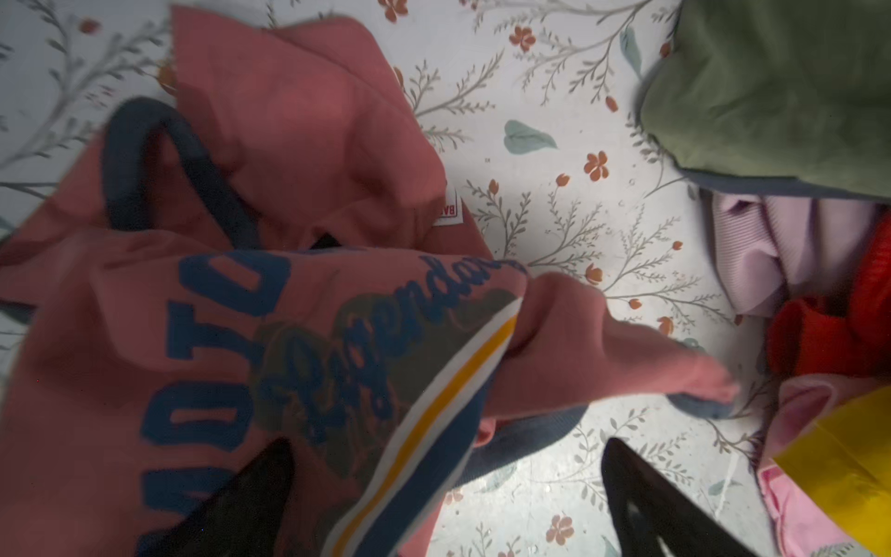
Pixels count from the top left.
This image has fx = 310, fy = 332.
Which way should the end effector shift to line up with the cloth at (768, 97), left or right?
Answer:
right
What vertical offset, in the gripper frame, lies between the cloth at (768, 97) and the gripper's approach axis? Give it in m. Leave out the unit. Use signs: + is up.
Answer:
0.093
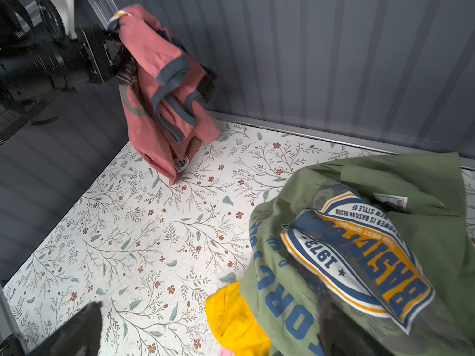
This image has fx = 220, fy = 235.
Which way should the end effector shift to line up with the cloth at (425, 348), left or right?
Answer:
right
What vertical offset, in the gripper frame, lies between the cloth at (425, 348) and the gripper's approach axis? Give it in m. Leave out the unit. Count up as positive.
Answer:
-0.113
